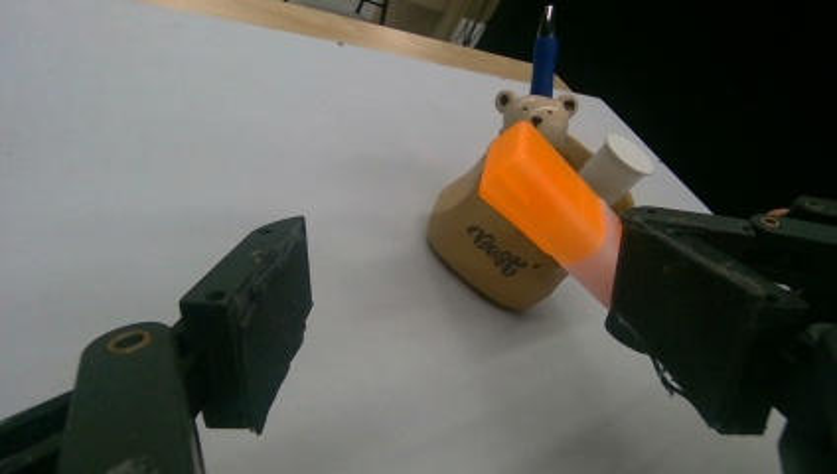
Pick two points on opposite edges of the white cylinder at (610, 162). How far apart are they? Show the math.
Real size ~ 2.2 cm
Endpoints: (598, 150), (632, 184)
Size in pixels = sqrt((632 - 598)**2 + (184 - 150)**2) = 48 px
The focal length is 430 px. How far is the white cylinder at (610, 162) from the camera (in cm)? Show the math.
Depth = focal length * real size / size in pixels = 430 * 2.2 / 48 = 19.7 cm
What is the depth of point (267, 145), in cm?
24.3
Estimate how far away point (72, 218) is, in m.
0.167
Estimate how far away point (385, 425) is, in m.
0.168
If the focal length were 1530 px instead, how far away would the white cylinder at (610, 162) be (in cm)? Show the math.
Depth = focal length * real size / size in pixels = 1530 * 2.2 / 48 = 70.1 cm
